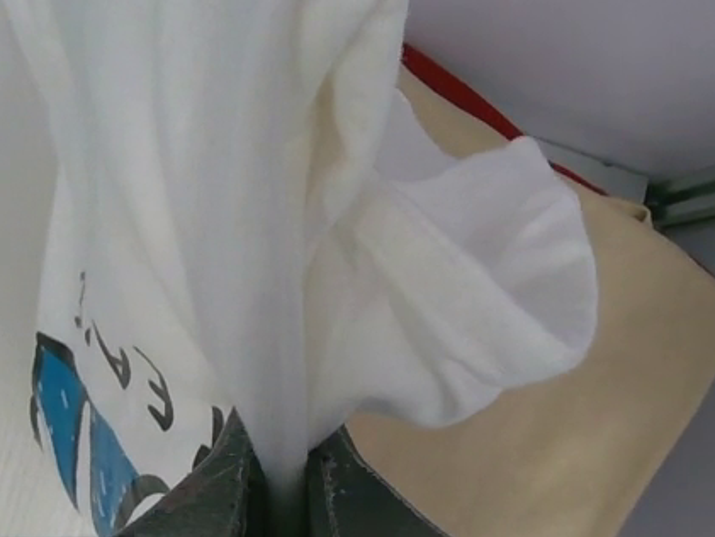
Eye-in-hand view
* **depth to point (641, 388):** 35.0cm.
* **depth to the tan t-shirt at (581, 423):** 34.0cm.
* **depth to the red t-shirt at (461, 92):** 37.5cm.
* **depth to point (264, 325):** 10.9cm.
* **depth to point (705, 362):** 35.7cm.
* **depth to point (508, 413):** 32.9cm.
